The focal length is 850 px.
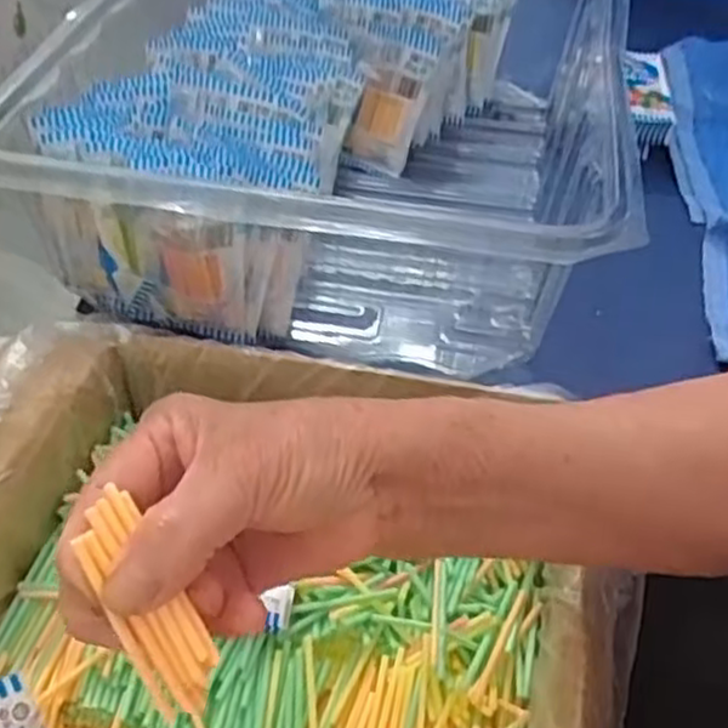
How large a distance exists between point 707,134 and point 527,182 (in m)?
0.166

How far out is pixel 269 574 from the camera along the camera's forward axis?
300 millimetres

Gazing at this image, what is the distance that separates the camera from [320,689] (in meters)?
0.412

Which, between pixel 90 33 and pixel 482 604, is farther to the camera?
pixel 90 33

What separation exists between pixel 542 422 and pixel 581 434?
15 millimetres

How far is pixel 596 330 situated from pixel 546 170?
0.574 feet

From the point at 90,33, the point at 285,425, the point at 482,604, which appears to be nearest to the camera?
the point at 285,425

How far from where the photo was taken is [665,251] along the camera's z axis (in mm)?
614

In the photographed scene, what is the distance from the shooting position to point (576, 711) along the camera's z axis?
0.329 m

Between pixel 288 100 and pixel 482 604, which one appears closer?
pixel 482 604

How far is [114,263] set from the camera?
1.616 feet

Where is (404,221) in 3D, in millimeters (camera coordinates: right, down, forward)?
(28, -98, 591)

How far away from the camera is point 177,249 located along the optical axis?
485mm

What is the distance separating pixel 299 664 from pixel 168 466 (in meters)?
0.173

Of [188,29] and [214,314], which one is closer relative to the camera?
[214,314]

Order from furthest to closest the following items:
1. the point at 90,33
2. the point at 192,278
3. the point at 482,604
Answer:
the point at 90,33 > the point at 192,278 > the point at 482,604

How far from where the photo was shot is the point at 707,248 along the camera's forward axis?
59.8 cm

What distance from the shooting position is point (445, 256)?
1.843 ft

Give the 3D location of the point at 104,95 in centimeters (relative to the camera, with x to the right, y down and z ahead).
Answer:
(-16.1, -16.6, 52.8)

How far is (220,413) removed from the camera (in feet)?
0.960

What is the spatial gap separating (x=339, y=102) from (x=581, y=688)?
45.0 centimetres

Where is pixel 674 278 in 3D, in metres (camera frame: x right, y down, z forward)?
(0.220, -0.061, 0.609)

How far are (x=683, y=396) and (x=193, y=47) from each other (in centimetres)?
43.5
